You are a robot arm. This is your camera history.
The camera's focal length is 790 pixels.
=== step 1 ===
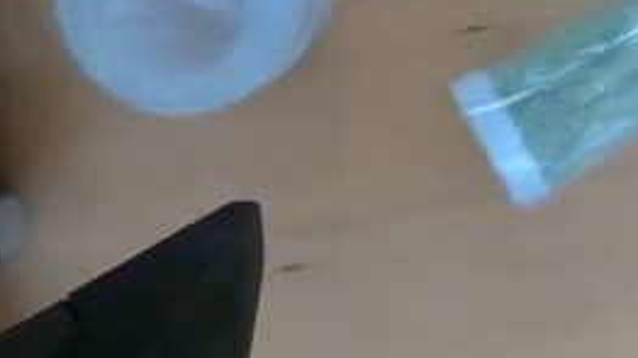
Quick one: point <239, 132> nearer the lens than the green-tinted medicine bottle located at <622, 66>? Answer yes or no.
no
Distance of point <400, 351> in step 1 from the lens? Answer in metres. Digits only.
0.182
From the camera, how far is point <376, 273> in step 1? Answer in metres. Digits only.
0.177
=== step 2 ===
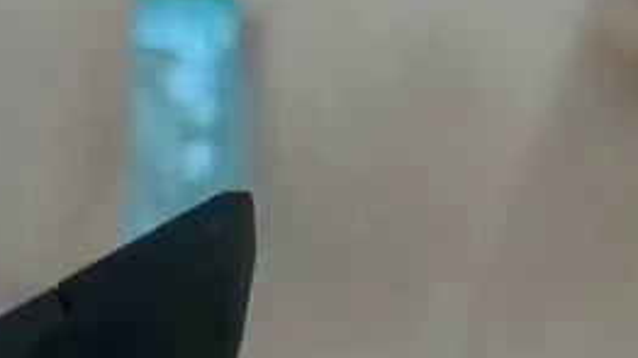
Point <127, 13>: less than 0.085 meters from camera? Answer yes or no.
no
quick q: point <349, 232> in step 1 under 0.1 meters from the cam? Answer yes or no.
no
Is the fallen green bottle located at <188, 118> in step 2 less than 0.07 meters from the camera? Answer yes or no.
no
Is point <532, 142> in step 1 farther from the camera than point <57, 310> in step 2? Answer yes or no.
yes
